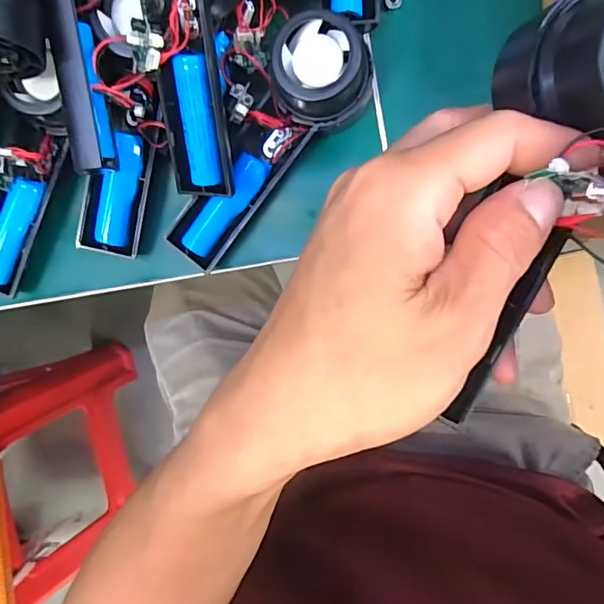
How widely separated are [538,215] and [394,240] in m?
0.053

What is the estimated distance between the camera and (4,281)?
12.44 inches

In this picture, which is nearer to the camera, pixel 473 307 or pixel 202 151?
pixel 473 307

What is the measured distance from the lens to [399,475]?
1.210ft

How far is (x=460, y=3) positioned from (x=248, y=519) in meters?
0.308

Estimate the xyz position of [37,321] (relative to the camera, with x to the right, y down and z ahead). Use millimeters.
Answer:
(-538, 39, 1026)

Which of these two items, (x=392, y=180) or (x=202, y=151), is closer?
(x=392, y=180)

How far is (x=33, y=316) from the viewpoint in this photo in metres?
1.023

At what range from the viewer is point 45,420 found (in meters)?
0.765

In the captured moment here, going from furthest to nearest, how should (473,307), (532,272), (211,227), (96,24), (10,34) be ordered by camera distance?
1. (211,227)
2. (96,24)
3. (10,34)
4. (532,272)
5. (473,307)

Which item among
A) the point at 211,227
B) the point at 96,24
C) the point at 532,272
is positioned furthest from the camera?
the point at 211,227

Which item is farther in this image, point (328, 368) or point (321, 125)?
point (321, 125)

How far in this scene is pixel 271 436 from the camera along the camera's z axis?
15.7 centimetres

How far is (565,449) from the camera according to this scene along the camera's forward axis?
1.332 feet

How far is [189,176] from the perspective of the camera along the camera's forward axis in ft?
0.925

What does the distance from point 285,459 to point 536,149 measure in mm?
125

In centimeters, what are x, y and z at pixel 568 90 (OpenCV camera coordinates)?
(9.0, -7.1, 16.5)

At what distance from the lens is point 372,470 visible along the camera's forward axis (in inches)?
14.67

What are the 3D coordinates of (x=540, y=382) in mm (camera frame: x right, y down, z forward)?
(215, 72, 454)

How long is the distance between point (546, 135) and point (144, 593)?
0.795ft

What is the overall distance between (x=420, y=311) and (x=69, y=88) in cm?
21.5

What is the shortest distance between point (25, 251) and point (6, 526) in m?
0.468

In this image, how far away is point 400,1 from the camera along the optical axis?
30.0cm
